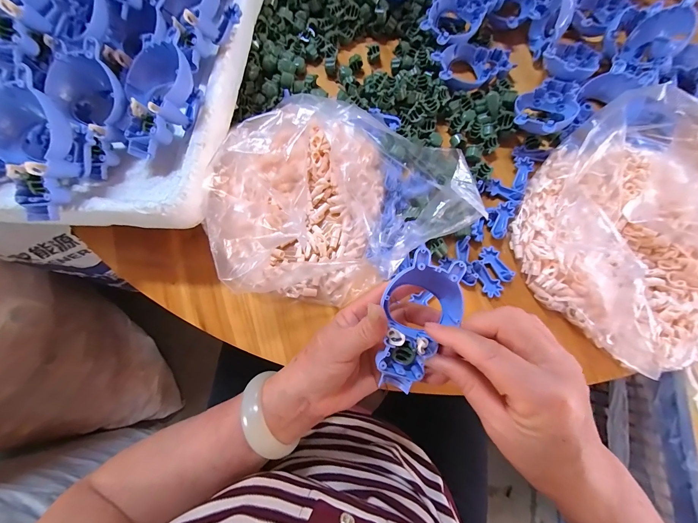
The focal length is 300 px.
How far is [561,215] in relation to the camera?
0.961 ft

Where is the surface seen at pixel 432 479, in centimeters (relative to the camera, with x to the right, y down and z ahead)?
(9.7, 25.4, 35.0)

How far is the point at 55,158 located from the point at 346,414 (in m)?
0.389

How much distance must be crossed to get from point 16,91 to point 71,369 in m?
0.689

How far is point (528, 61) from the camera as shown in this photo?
1.268 ft

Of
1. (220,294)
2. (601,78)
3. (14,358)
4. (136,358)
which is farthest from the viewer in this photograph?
(136,358)

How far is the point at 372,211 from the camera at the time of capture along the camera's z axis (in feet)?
0.994

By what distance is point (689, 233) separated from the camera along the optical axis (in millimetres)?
286

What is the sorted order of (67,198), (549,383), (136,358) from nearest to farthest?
(549,383) → (67,198) → (136,358)

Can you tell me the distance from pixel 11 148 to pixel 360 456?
42.0 cm

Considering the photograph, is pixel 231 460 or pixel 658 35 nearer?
pixel 231 460

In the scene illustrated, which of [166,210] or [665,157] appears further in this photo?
[665,157]

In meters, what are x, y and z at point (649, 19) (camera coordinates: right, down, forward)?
(0.357, -0.288, 0.358)

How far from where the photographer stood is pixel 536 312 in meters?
0.293

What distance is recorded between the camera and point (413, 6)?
1.274ft

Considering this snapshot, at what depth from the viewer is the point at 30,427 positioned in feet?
2.156

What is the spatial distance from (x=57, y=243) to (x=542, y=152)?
0.678 metres

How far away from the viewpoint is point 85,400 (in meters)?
0.720

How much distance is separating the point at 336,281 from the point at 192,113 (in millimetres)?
198

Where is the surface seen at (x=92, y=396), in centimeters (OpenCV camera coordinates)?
(-62.0, 32.6, 72.8)

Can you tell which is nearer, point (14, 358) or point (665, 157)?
point (665, 157)

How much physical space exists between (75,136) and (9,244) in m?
0.337

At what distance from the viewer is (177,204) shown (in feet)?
0.762
